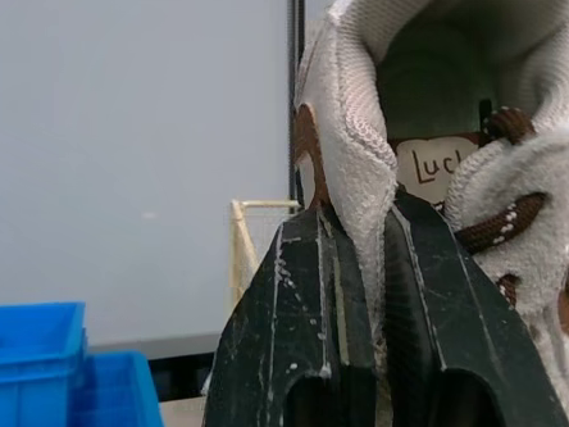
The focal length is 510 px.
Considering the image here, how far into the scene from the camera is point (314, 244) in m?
0.073

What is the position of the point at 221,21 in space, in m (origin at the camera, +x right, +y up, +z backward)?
(-0.099, 0.304, -0.781)

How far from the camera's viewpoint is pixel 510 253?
8.0 cm

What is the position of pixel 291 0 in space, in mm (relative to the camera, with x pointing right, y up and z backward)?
(12, 344, -793)

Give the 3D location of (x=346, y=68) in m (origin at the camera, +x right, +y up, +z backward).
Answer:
(0.010, 0.023, -0.080)

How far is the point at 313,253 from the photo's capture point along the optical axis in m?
0.071

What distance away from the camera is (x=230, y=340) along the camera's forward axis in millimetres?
64

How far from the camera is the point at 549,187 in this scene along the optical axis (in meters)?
0.078

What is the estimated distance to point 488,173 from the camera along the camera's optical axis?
80mm

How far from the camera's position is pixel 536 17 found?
0.083 m

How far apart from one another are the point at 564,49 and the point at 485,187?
29 mm

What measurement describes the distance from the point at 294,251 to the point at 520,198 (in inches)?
1.52

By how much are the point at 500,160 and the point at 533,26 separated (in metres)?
0.027

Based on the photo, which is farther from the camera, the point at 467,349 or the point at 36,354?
the point at 36,354

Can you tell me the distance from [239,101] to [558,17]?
738mm

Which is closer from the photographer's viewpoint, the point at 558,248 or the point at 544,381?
the point at 544,381

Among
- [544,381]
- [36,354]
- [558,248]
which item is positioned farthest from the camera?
[36,354]

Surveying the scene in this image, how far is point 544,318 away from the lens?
8.4 centimetres

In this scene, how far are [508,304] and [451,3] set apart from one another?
0.056 metres

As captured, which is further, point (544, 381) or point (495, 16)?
point (495, 16)

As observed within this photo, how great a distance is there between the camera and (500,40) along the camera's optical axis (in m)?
0.092

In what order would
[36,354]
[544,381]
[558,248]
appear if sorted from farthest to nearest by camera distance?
1. [36,354]
2. [558,248]
3. [544,381]

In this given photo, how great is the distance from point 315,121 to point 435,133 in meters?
0.042
